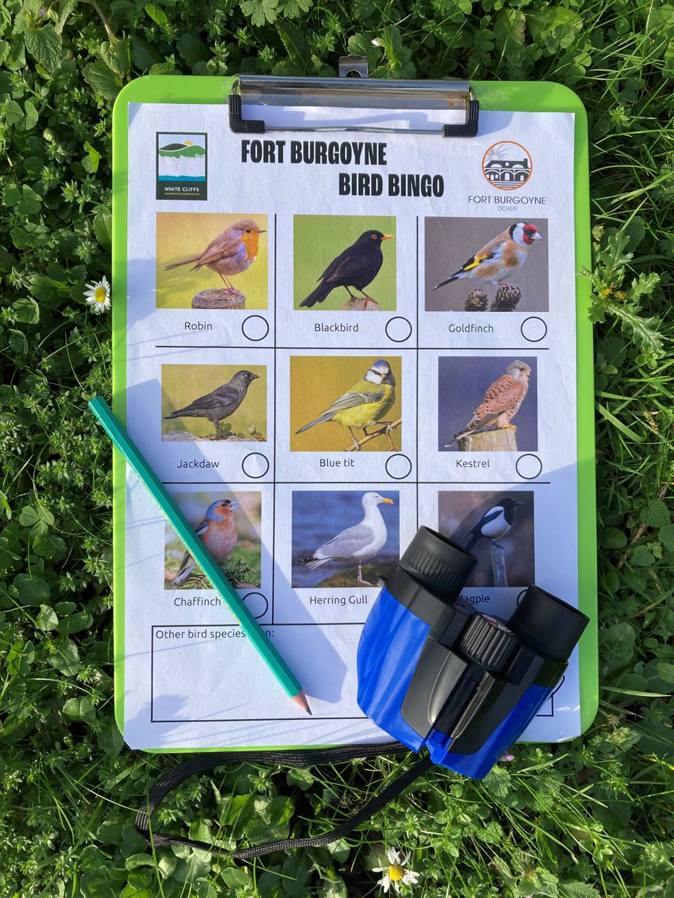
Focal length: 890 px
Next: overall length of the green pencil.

~17.2 cm.

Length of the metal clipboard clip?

~11.5 cm.

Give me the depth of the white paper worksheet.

~41.4 cm.

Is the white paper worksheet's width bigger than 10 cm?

Yes.

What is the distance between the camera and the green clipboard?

~42.1 cm.

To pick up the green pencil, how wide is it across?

~0.7 cm.

